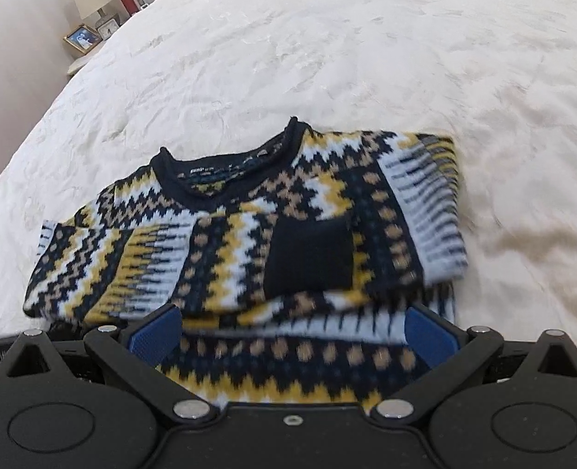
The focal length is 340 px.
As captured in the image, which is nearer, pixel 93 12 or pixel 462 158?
pixel 462 158

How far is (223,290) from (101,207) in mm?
221

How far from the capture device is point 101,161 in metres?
0.429

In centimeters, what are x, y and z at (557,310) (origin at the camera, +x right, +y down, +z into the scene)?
(16.1, 4.6, 15.6)

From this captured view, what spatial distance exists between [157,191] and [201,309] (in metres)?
0.161

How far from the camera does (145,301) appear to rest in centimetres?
25.6

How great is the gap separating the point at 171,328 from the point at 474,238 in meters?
0.192

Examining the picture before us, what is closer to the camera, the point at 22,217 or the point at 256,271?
the point at 256,271

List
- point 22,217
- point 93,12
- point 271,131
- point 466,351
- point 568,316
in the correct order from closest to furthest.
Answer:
point 466,351 → point 568,316 → point 271,131 → point 22,217 → point 93,12

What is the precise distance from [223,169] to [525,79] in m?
0.324

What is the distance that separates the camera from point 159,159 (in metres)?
0.372

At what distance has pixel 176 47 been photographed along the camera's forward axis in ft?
1.886

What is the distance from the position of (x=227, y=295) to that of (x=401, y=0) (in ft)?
1.654

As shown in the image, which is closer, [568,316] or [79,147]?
[568,316]

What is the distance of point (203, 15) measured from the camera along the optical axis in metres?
0.637

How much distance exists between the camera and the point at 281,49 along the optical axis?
17.08 inches

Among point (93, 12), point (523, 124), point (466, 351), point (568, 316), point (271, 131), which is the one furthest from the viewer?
point (93, 12)

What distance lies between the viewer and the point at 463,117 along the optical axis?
0.264 metres

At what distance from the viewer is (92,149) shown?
0.464m

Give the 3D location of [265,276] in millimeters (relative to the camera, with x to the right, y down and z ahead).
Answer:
(-16, 29, 237)

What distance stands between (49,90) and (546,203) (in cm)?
188.2

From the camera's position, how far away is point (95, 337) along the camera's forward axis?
82mm

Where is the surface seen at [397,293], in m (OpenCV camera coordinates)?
(0.067, 0.036, 0.202)
